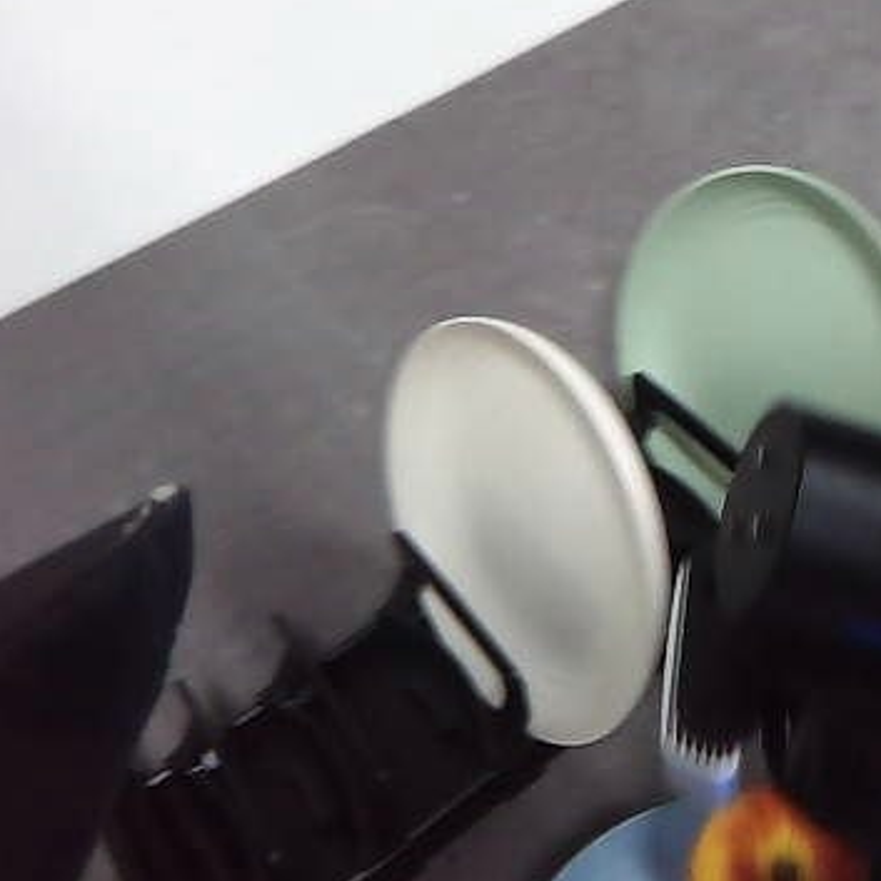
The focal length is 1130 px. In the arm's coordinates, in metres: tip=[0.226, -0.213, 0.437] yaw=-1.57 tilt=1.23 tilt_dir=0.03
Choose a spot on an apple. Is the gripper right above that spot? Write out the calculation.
Apple: at (762, 844)
Where the gripper would land: below the picture
Gap right in the picture ≈ 0.031 m
Gap up in the picture ≈ 0.071 m
Picture right, in the arm's axes = (cos(yaw), sin(yaw)) = (cos(-1.57), sin(-1.57)) = (0.001, -1.000)
Picture up, in the arm's axes = (-sin(yaw), cos(yaw)) = (1.000, 0.001)
Move = gap right * picture right + gap up * picture up = 0.031 * (0.001, -1.000) + 0.071 * (1.000, 0.001) = (0.071, -0.031) m
Goal = tip + move = (0.226, -0.213) + (0.071, -0.031) = (0.297, -0.244) m
Length of the move = sqrt(0.071^2 + (-0.031)^2) = 0.077 m
Lined up (within 0.02 m)? 0.077 >= 0.02, so no
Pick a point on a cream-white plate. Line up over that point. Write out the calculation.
Cream-white plate: at (525, 530)
Where the gripper would land: below the picture
Gap right in the picture ≈ -0.058 m
Gap up in the picture ≈ 0.264 m
Picture right, in the arm's axes = (cos(yaw), sin(yaw)) = (cos(-1.57), sin(-1.57)) = (0.001, -1.000)
Picture up, in the arm's axes = (-sin(yaw), cos(yaw)) = (1.000, 0.001)
Move = gap right * picture right + gap up * picture up = -0.058 * (0.001, -1.000) + 0.264 * (1.000, 0.001) = (0.264, 0.058) m
Goal = tip + move = (0.226, -0.213) + (0.264, 0.058) = (0.490, -0.155) m
Length of the move = sqrt(0.264^2 + 0.058^2) = 0.270 m
Already lined up (within 0.02 m)? 0.270 >= 0.02, so no
